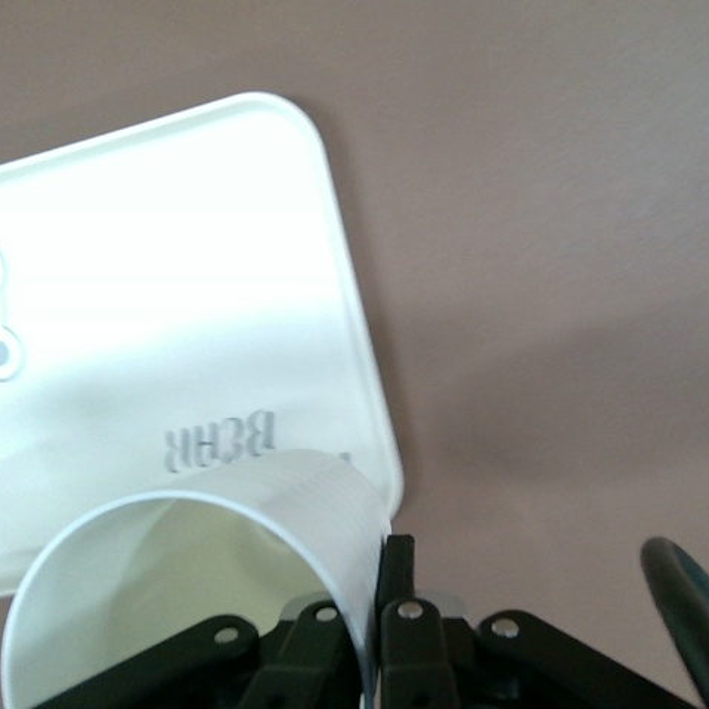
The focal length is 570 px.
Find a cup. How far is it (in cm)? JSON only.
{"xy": [245, 538], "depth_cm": 19.3}
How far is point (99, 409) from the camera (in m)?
0.302
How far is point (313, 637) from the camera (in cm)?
10.9
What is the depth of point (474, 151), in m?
0.260
